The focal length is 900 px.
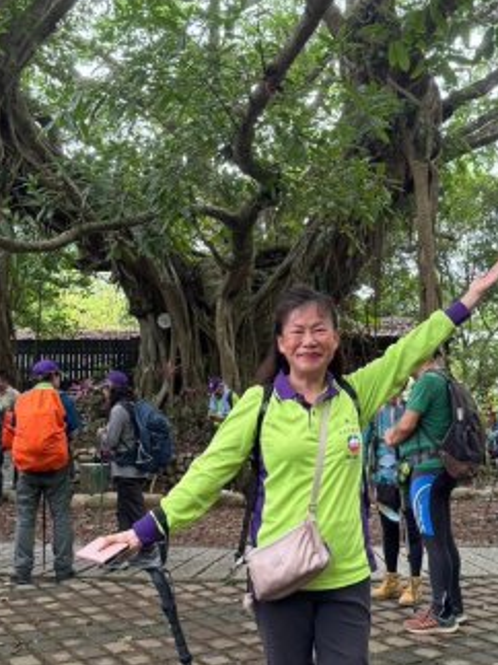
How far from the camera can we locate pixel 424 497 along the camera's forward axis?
5.30 metres

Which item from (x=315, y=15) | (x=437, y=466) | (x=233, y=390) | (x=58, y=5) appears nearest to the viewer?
(x=437, y=466)

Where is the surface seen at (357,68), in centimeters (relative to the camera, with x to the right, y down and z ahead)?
(134, -326, 1098)

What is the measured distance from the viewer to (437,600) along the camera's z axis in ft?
18.0

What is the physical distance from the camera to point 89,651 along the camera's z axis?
204 inches

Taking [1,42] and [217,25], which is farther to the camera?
[1,42]

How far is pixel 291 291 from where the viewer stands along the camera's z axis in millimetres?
2915

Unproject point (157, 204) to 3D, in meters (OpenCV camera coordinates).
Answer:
(-0.84, -1.18, 8.37)

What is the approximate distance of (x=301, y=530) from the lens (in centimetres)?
265

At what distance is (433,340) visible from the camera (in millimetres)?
2901

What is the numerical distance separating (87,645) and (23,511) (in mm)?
1885

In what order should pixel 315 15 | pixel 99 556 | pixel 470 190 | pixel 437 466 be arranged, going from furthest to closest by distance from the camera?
pixel 470 190 → pixel 315 15 → pixel 437 466 → pixel 99 556

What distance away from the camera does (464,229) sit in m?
16.7

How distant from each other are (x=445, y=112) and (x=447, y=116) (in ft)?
0.65

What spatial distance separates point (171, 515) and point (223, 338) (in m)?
9.38

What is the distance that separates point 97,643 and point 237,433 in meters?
3.00

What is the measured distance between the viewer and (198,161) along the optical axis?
26.8 ft

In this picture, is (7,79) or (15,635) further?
(7,79)

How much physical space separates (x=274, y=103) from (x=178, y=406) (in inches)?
239

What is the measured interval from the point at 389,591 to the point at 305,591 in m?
3.83

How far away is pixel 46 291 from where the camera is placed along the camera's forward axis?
16.4 m

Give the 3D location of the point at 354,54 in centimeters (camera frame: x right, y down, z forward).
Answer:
(129, -338, 1080)

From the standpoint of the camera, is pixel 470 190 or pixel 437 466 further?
pixel 470 190
